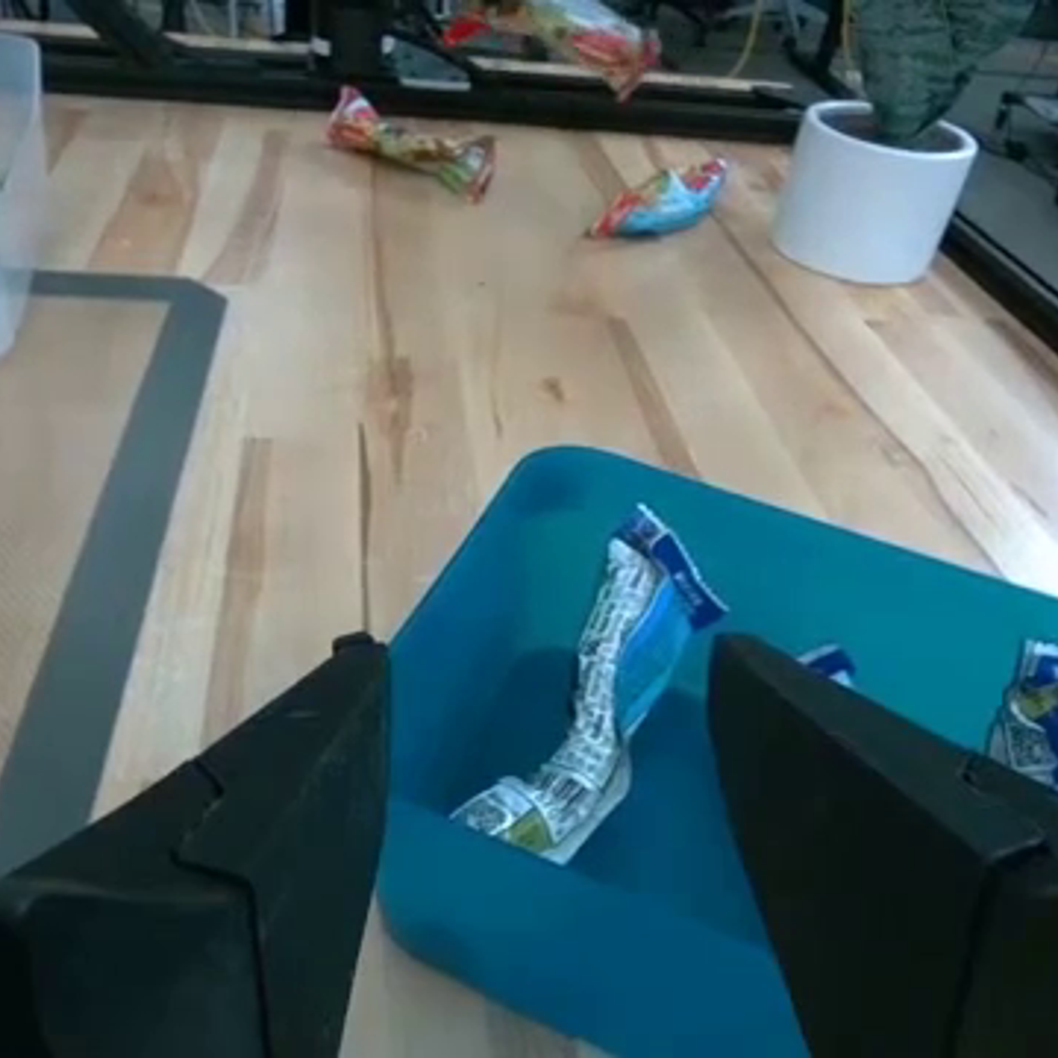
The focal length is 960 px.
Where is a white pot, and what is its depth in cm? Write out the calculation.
Pixel: (868, 201)
Edge pixels: (790, 173), (949, 215)
Apparent size = √((949 − 790)² + (215 − 173)²) = 164 px
True size ≈ 8.9 cm
Distance = focal length × true size / apparent size = 960 × 8.9 / 164 = 52.1 cm
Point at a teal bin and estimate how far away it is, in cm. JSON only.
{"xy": [612, 941], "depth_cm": 17.5}
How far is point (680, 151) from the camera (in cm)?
69.3
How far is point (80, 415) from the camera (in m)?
0.364
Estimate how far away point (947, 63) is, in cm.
48.4
